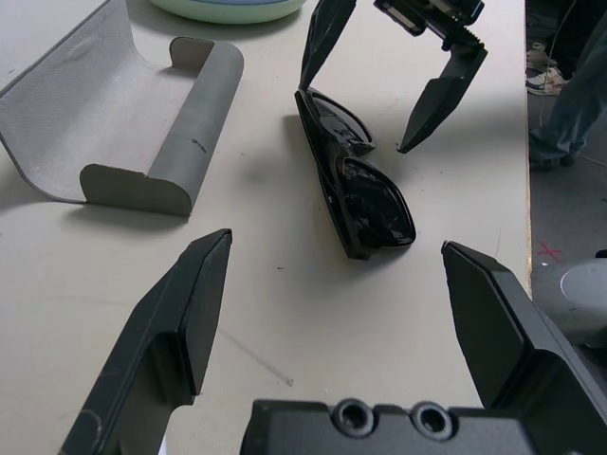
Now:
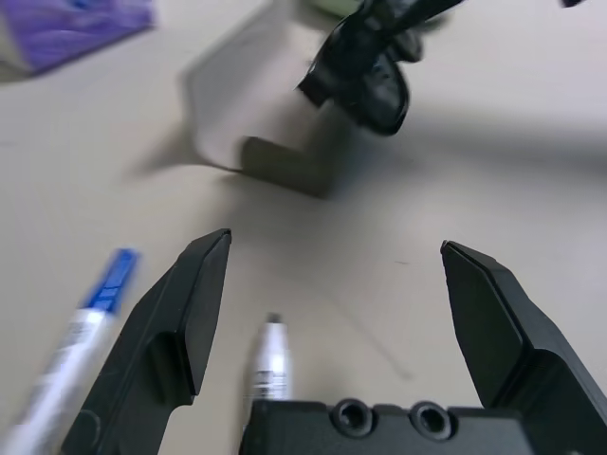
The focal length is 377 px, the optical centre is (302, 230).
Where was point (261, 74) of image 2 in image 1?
[101, 90]
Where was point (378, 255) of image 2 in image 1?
[249, 264]
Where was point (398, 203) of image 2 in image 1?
[263, 207]
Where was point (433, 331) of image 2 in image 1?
[309, 328]
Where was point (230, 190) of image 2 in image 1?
[79, 223]
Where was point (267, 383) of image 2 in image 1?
hidden
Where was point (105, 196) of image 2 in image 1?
out of view
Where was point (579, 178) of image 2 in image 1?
[423, 157]
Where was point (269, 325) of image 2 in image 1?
hidden
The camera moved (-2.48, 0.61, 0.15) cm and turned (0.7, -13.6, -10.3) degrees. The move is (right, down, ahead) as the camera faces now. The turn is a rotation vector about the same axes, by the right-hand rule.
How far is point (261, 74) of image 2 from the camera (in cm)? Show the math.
Same point in image 1: (101, 90)
Lens distortion: small
Corrected for the turn = (101, 90) rotated by (-0.7, 13.6, 10.3) degrees = (229, 83)
Disparity in x = 229 − 261 = -32 px
Pixels from centre = 229 − 302 = -73 px
Depth = (focal length × move right − pixels from centre × move ahead) / disparity = (377 × (-2.48) − (-73) × 0.15) / (-32) = (-934.96 − (-10.95)) / (-32) = -924.01 / (-32) = 28.9 cm
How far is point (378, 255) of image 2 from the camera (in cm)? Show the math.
Same point in image 1: (249, 264)
Lens distortion: small
Corrected for the turn = (249, 264) rotated by (-0.7, 13.6, 10.3) degrees = (333, 266)
Disparity in x = 333 − 378 = -45 px
Pixels from centre = 333 − 302 = 31 px
Depth = (focal length × move right − pixels from centre × move ahead) / disparity = (377 × (-2.48) − 31 × 0.15) / (-45) = (-934.96 − 4.65) / (-45) = -939.61 / (-45) = 20.9 cm
